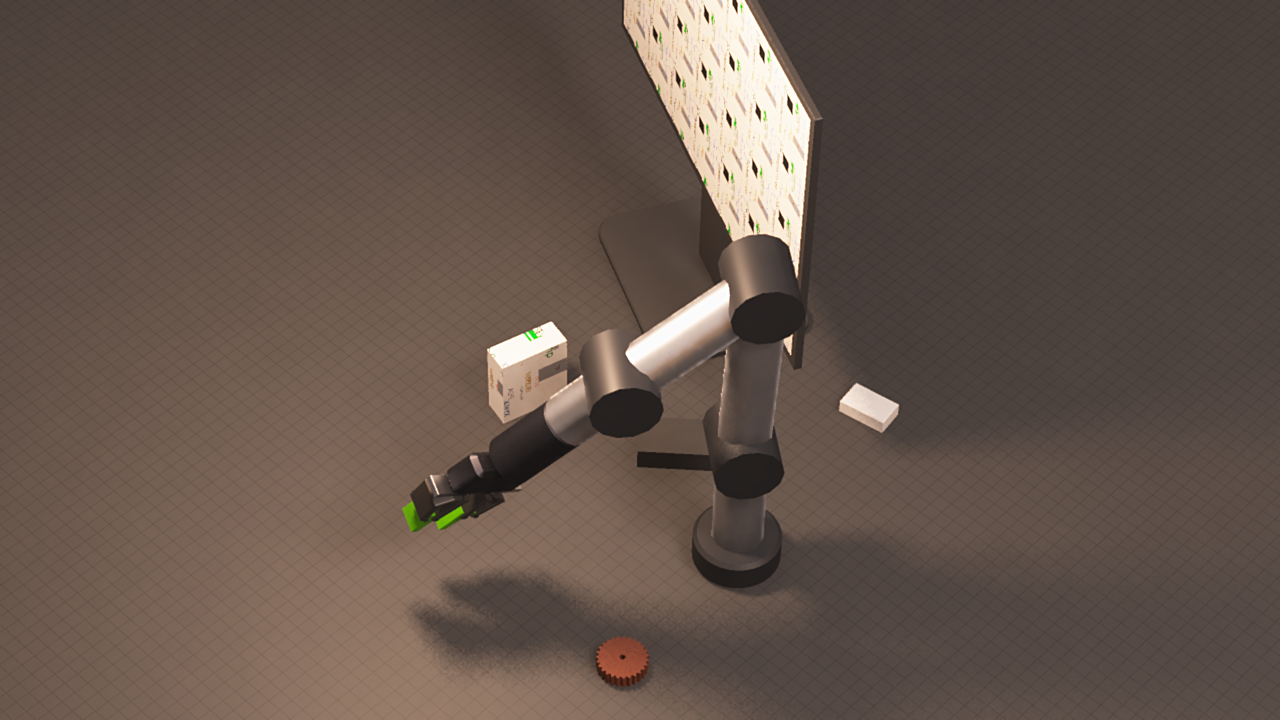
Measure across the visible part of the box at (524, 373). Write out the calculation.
Actual size ≈ 8.3 cm
Opposite edges: (489, 389), (566, 355)
Size in the image = √((566 − 489)² + (389 − 355)²) = 84 px
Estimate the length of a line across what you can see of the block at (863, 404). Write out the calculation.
Actual size ≈ 5.4 cm
Opposite edges: (845, 395), (892, 420)
Size in the image = √((892 − 845)² + (420 − 395)²) = 53 px
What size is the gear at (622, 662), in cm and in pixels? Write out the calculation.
Actual size ≈ 4.8 cm
Opposite edges: (596, 662), (648, 662)
Size in the image = 648 − 596 = 52 px
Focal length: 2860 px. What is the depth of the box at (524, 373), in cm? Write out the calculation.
Depth = focal length × actual size / size in the image = 2860 × 8.3 / 84 = 282.6 cm
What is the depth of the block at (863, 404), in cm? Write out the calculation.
Depth = focal length × actual size / size in the image = 2860 × 5.4 / 53 = 291.4 cm
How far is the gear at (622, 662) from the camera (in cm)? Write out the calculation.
Depth = focal length × actual size / size in the image = 2860 × 4.8 / 52 = 264.0 cm
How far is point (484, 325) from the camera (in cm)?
292.9
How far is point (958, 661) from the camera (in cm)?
265.0
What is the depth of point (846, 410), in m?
2.849
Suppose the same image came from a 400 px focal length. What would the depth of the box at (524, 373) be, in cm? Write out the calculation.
Depth = focal length × actual size / size in the image = 400 × 8.3 / 84 = 39.5 cm
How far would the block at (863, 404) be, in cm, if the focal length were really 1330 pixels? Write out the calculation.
Depth = focal length × actual size / size in the image = 1330 × 5.4 / 53 = 135.5 cm
